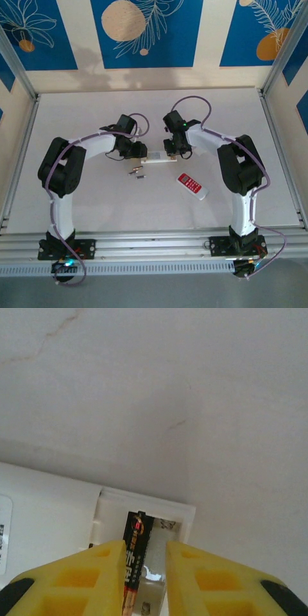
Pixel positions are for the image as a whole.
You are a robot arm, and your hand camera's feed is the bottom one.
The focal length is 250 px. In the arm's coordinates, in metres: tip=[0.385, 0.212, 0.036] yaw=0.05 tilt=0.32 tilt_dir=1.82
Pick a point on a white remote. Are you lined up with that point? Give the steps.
White remote: pixel (48, 507)
Spot straight below the gripper: (146, 547)
Offset right in the image ≈ -0.038 m
Offset up in the image ≈ 0.015 m
Image right, in the arm's axes = (cos(yaw), sin(yaw)) = (cos(0.05), sin(0.05)) = (0.999, 0.050)
Image up, in the arm's axes = (-sin(yaw), cos(yaw)) = (-0.050, 0.999)
Move = offset right × image right + offset up × image up = -0.038 × (0.999, 0.050) + 0.015 × (-0.050, 0.999) = (-0.039, 0.013) m
Goal = tip + move = (0.385, 0.212) + (-0.039, 0.013) = (0.346, 0.225) m
Distance to move = √((-0.039)² + 0.013²) = 0.041 m
Lined up (within 0.02 m)? 0.041 ≥ 0.02, so no
